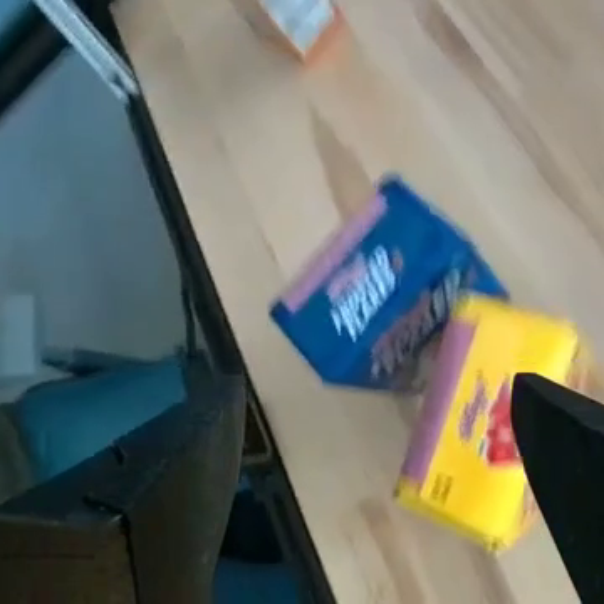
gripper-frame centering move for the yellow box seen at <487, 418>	Right 4 cm and down 4 cm.
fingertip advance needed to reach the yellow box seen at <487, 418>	5 cm.
